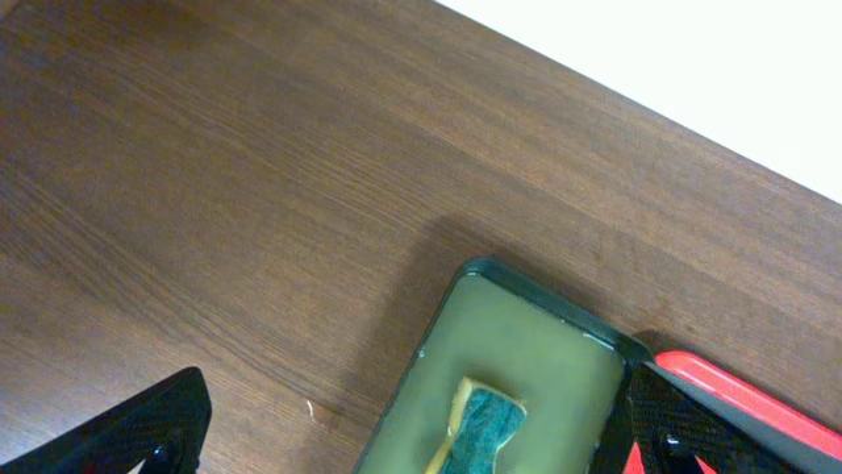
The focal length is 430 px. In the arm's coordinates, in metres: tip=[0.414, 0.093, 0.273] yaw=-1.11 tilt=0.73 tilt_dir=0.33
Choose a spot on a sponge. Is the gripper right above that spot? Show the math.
Sponge: at (487, 415)
Where the gripper would land: (383, 362)
Offset right in the picture: about 0.081 m
Offset up in the picture: about -0.039 m
Picture right, in the arm's axes = (cos(yaw), sin(yaw)) = (cos(-1.11), sin(-1.11)) = (0.445, -0.896)
Picture up, in the arm's axes = (-sin(yaw), cos(yaw)) = (0.896, 0.445)
Move = offset right * picture right + offset up * picture up = 0.081 * (0.445, -0.896) + (-0.039) * (0.896, 0.445) = (0.001, -0.090) m
New position = tip + move = (0.414, 0.093) + (0.001, -0.090) = (0.415, 0.003) m
Distance to move = sqrt(0.001^2 + (-0.090)^2) = 0.090 m
Lined up (within 0.02 m)? 0.090 >= 0.02, so no
